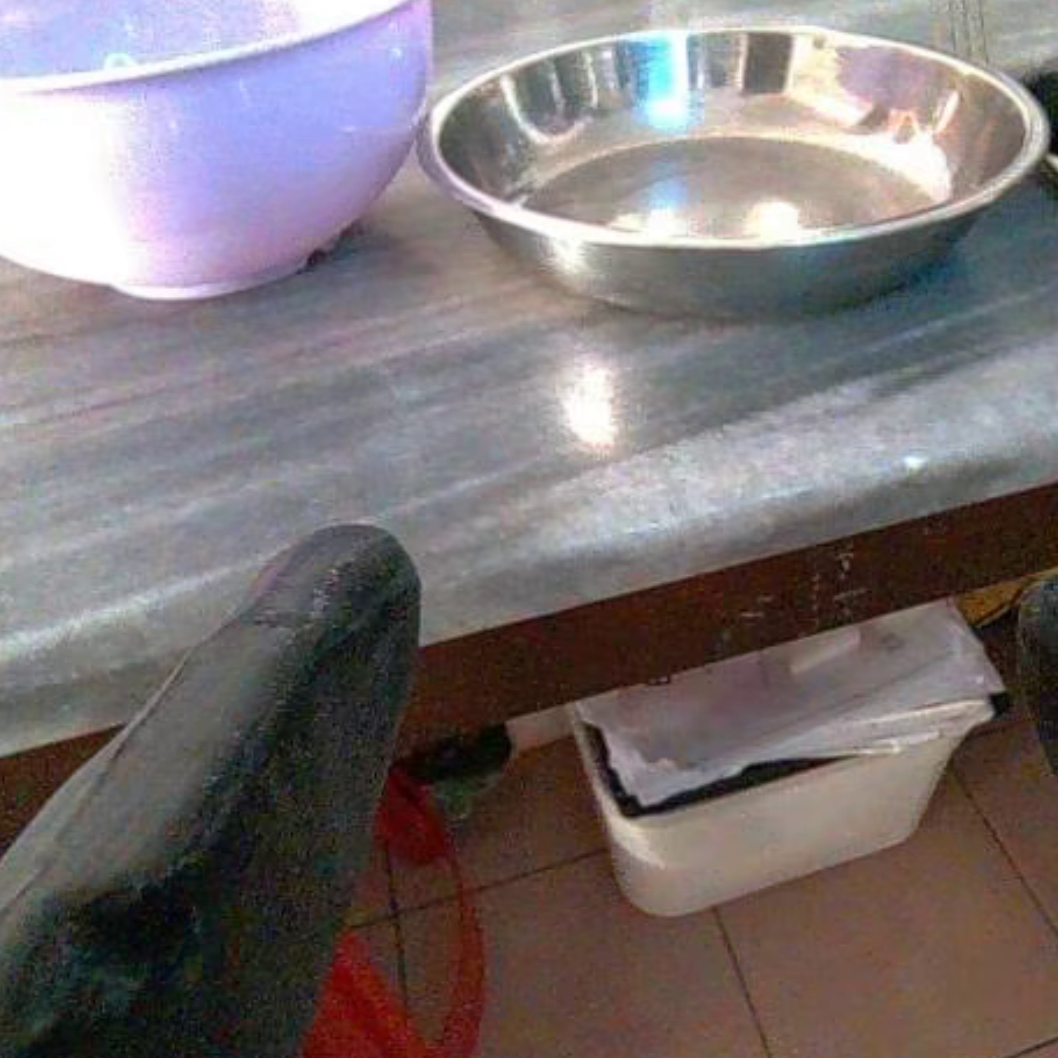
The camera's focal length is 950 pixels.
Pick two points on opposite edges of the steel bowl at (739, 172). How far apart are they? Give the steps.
Real size ~ 14.0 cm
Edge pixels: (429, 172), (1028, 172)
Size in pixels = 1028 - 429 = 599 px
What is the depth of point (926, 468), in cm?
18.9
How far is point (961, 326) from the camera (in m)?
0.219
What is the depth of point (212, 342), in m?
0.226
